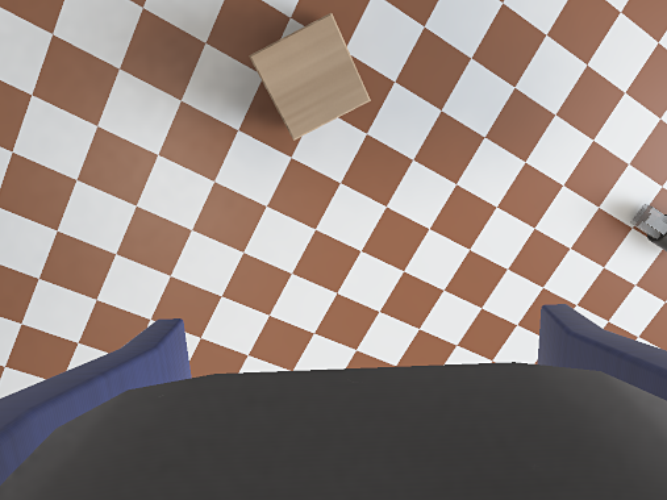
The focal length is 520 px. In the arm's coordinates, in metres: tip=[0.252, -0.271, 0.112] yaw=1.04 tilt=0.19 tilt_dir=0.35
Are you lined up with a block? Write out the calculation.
Block: at (311, 76)
Spot straight below the gripper: (318, 205)
Gap right in the image ≈ -0.002 m
Gap up in the image ≈ 0.058 m
Image right, in the arm's axes = (cos(yaw), sin(yaw)) = (cos(1.04), sin(1.04)) = (0.506, 0.862)
Image up, in the arm's axes = (-sin(yaw), cos(yaw)) = (-0.862, 0.506)
Move = gap right × image right + gap up × image up = -0.002 × (0.506, 0.862) + 0.058 × (-0.862, 0.506) = (-0.051, 0.028) m
Goal = tip + move = (0.252, -0.271) + (-0.051, 0.028) = (0.201, -0.243) m
Distance to move = √((-0.051)² + 0.028²) = 0.058 m
Lined up (within 0.02 m)? 0.058 ≥ 0.02, so no
